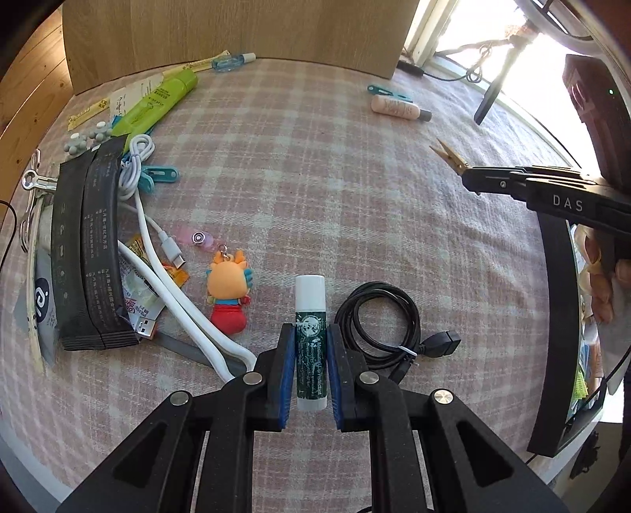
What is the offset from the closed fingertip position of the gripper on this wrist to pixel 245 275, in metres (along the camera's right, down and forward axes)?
(-0.050, -0.028, 0.049)

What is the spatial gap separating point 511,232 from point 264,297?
1.079 ft

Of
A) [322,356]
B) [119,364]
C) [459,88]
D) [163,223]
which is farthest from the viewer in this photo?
[459,88]

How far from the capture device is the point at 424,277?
0.209 m

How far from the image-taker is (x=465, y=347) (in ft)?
0.631

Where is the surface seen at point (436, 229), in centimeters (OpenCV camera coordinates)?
(13.0, -3.8, 22.9)

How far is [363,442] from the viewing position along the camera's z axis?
158 mm

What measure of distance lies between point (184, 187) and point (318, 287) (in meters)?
0.182

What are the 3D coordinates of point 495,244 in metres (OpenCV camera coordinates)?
(0.228, -0.027, 0.238)

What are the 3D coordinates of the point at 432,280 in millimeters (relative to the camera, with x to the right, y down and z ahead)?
(113, 14, 209)

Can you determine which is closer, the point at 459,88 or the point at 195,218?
the point at 195,218

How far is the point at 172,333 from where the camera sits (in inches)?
6.51

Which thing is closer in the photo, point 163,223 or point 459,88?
point 163,223

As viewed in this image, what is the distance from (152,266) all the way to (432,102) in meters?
0.483

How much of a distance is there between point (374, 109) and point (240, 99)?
18.3 cm

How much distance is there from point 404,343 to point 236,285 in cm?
14.1

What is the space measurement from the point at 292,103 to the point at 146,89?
0.212m

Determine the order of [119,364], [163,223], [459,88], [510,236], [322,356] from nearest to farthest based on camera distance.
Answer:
1. [322,356]
2. [119,364]
3. [163,223]
4. [510,236]
5. [459,88]

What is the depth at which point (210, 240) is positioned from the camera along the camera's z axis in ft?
0.640

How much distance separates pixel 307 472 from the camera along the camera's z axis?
0.144 metres

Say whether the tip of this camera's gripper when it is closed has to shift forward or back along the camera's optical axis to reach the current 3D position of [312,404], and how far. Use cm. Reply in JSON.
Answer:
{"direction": "back", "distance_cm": 2.5}

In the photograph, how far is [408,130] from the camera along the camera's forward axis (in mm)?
278

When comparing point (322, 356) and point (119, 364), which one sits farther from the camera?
point (119, 364)

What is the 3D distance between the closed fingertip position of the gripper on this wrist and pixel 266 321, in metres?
0.062

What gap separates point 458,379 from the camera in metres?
0.182

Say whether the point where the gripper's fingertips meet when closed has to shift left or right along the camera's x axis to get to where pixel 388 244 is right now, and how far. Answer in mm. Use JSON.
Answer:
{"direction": "right", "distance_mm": 70}

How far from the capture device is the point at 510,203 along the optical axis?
0.270 m
